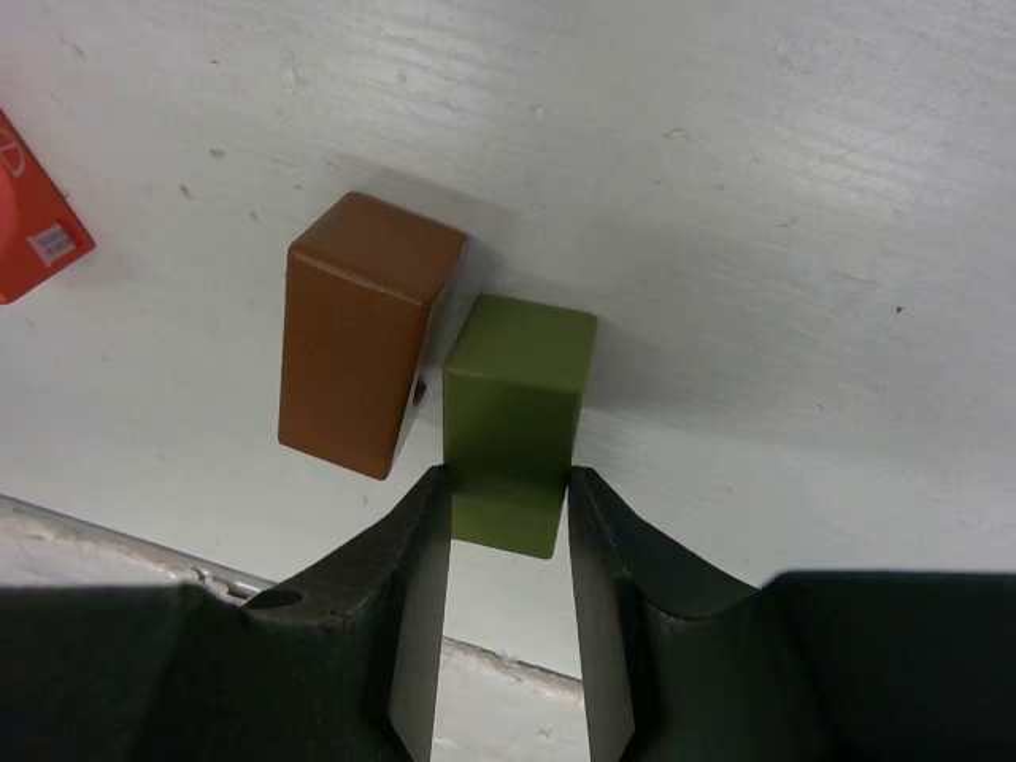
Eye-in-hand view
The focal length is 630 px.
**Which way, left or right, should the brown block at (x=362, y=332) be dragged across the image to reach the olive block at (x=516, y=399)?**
Right.

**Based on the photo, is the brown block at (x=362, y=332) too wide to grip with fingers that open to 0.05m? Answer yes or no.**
No.

